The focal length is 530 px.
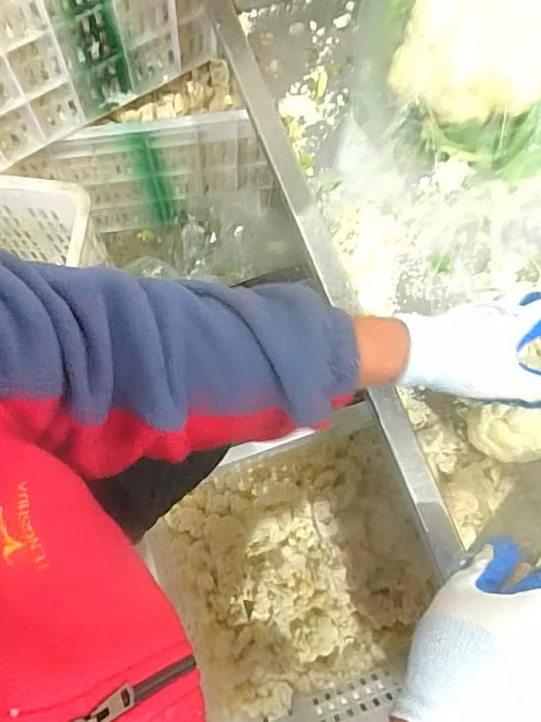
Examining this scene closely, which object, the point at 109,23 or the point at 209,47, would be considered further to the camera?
the point at 209,47

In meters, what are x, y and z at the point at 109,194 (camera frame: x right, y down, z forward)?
(-0.280, -0.287, 0.912)

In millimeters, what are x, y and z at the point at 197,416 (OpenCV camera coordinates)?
(-52, 40, 365)

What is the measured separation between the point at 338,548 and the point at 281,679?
192mm

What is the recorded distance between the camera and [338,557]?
699 millimetres

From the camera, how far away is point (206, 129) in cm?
79.7

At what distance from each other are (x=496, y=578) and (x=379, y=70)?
21.33 inches

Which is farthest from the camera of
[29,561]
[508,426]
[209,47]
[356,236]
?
[209,47]

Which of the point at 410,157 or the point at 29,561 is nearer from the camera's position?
the point at 29,561

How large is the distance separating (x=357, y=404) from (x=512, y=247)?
24.7 cm

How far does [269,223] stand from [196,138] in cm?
16.8

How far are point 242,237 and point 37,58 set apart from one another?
361 millimetres

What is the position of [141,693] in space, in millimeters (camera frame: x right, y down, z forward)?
(-56, 144, 219)

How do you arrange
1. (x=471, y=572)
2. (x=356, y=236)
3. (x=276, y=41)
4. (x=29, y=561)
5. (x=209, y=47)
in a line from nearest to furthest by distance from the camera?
(x=29, y=561) → (x=471, y=572) → (x=356, y=236) → (x=276, y=41) → (x=209, y=47)

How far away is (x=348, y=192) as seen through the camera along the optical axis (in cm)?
58.8

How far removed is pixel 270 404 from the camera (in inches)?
14.53

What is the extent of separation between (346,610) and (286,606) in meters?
0.09

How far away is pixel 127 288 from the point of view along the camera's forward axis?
0.34 m

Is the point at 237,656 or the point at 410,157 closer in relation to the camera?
the point at 410,157

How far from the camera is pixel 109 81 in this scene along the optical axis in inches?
29.28

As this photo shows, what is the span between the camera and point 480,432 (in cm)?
45.4

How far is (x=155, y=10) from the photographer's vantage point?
0.70m

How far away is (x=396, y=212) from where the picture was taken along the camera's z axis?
0.59 meters
